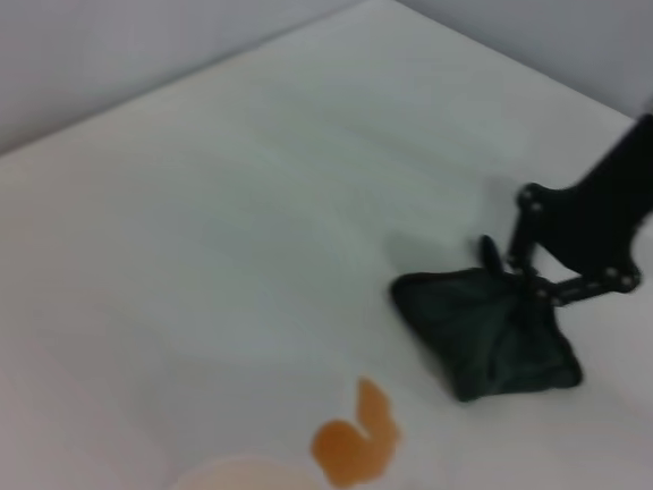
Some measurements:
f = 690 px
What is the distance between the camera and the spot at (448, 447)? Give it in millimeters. 388 mm
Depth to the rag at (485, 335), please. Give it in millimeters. 439 mm
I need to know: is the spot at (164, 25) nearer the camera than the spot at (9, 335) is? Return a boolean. false
